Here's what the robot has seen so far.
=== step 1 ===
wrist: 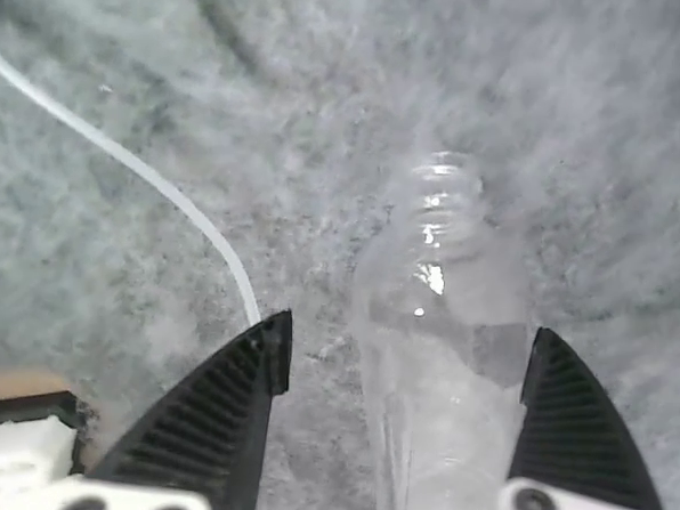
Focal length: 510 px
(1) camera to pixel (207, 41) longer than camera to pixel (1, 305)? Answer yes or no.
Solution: No.
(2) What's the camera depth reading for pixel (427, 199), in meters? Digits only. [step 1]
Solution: 0.143
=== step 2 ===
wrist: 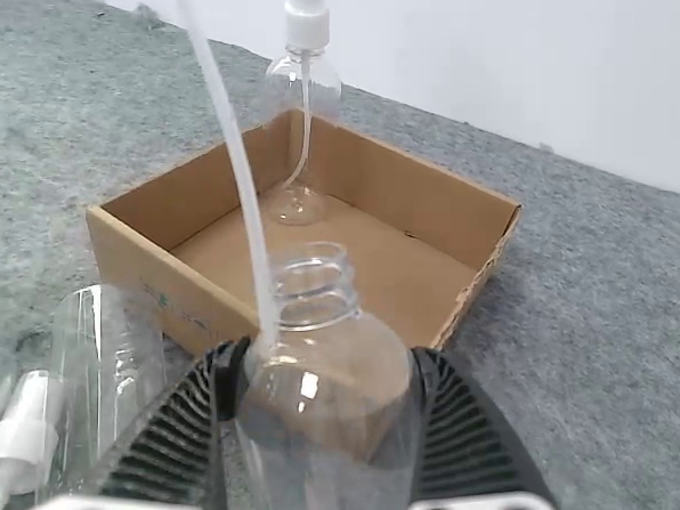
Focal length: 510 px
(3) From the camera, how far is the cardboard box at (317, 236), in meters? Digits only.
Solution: 0.314
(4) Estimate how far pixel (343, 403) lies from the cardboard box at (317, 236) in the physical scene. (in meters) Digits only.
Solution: 0.223
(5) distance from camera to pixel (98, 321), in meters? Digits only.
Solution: 0.249
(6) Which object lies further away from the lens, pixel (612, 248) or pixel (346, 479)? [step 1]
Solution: pixel (346, 479)
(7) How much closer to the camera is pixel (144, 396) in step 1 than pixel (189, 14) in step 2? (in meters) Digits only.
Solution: 0.342
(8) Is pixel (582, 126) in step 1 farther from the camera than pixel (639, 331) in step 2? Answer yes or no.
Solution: No.
